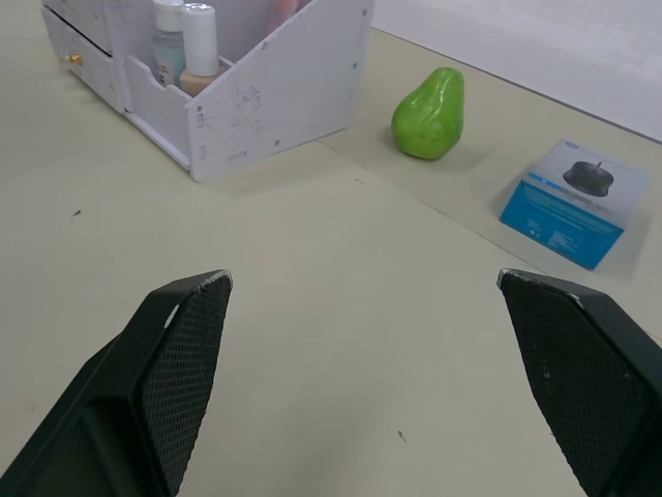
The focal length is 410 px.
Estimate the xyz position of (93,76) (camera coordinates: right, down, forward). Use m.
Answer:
(-0.234, -0.160, 0.388)

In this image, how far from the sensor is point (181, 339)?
7.1 centimetres

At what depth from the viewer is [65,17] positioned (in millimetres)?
374

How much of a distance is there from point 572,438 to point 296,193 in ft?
0.95

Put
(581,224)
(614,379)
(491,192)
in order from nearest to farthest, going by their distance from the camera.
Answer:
(614,379) → (581,224) → (491,192)

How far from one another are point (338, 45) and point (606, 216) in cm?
26.3

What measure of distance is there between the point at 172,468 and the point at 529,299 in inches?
3.05

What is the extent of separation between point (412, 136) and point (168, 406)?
0.37 m

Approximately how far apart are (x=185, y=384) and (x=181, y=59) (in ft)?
1.04

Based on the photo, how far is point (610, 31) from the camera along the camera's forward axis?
58.6cm

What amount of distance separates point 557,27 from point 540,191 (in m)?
0.45

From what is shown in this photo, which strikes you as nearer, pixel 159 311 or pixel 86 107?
pixel 159 311

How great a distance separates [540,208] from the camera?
1.079ft

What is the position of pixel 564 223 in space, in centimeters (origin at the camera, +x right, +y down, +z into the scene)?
(18.1, -1.5, 32.1)

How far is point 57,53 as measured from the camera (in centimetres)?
43.3

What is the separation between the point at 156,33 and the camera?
319 millimetres

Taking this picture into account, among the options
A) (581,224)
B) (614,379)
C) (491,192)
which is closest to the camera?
(614,379)

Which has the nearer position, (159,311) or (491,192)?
(159,311)

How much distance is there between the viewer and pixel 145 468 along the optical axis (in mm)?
62

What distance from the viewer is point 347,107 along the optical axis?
16.85 inches

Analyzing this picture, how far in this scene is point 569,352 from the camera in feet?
0.24

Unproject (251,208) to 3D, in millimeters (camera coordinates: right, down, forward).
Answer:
(-65, -27, 319)

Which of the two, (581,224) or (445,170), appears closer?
(581,224)
